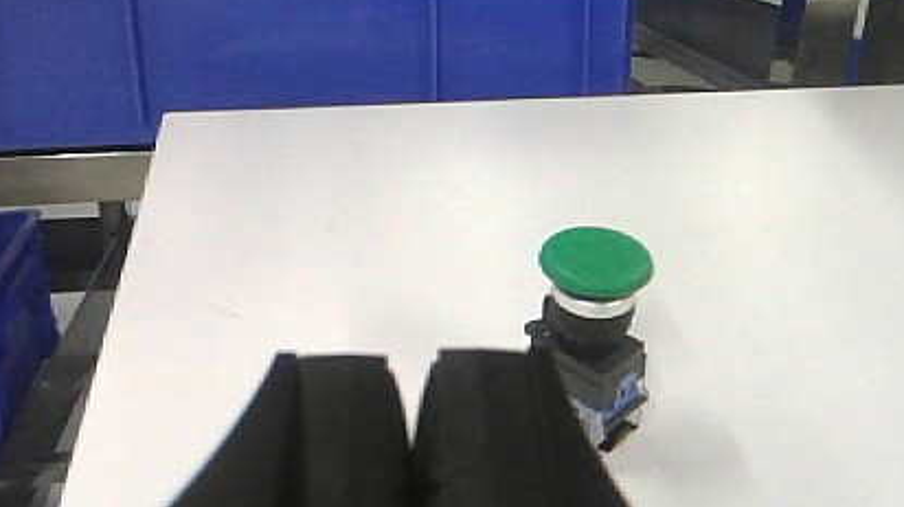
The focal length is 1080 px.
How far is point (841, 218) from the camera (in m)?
0.51
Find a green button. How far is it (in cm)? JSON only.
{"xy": [591, 262], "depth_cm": 35.2}
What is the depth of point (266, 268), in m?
0.48
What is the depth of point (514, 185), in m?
0.55
